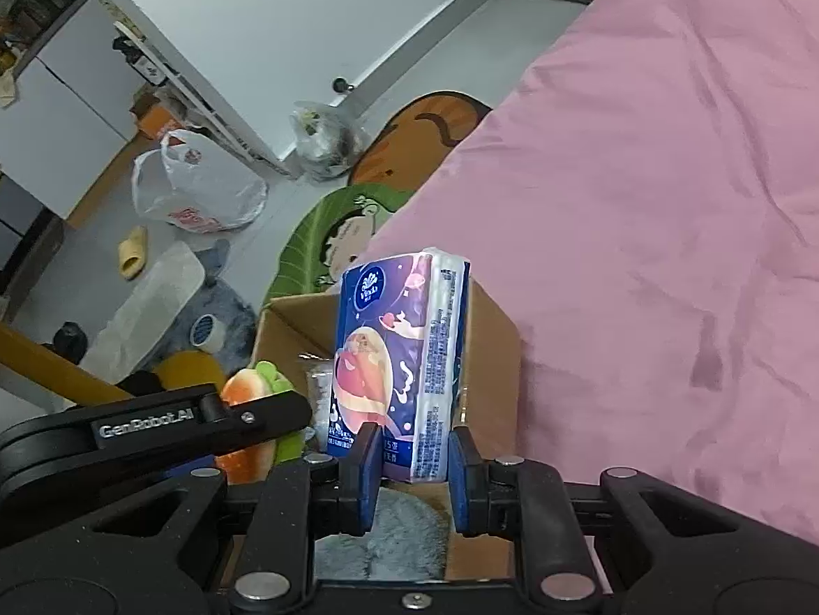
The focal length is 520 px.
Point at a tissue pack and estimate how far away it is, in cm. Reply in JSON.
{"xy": [402, 367], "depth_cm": 13.9}
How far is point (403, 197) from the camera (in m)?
1.119
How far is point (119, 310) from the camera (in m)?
1.447
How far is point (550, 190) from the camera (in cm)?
39.1
